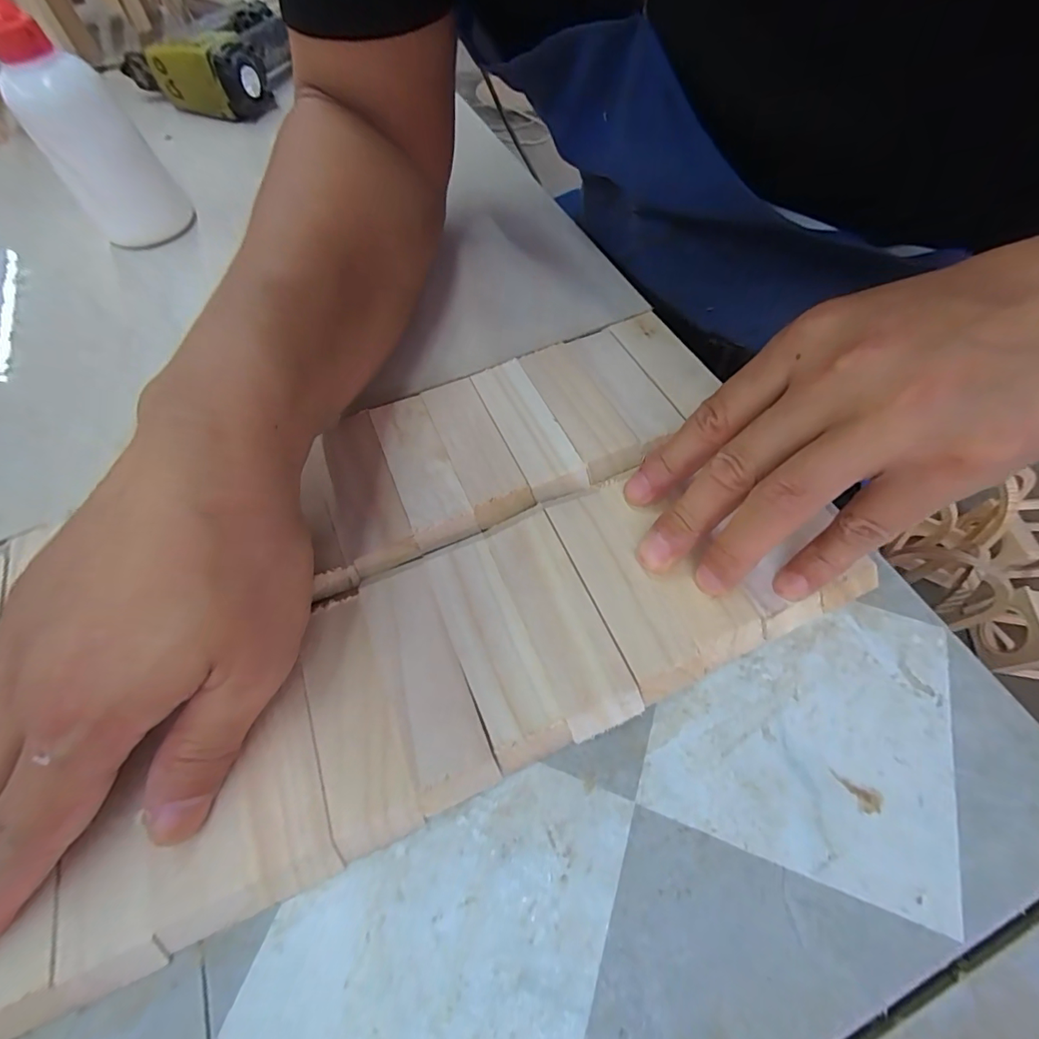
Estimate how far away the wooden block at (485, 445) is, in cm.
23.6
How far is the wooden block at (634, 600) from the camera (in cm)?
19.7
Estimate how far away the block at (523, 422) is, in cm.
24.1
